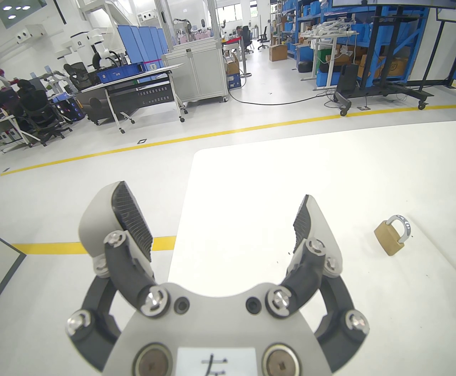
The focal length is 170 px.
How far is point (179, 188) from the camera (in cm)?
155.5
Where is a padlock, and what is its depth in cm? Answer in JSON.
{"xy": [391, 236], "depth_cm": 24.0}
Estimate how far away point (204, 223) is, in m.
0.35
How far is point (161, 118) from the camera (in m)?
2.92
